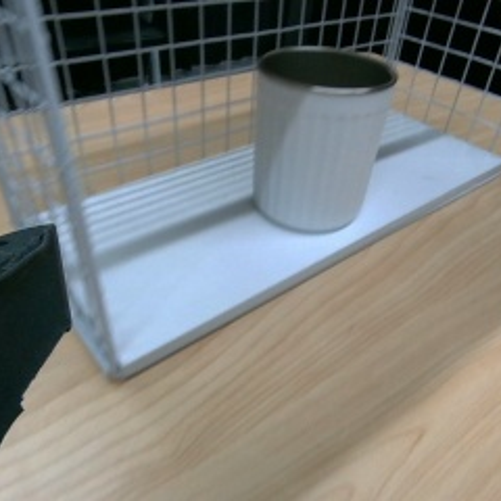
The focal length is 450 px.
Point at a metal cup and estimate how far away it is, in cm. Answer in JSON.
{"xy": [322, 134], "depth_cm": 25.8}
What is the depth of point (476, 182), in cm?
40.0
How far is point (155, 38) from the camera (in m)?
1.57
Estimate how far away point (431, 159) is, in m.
0.41
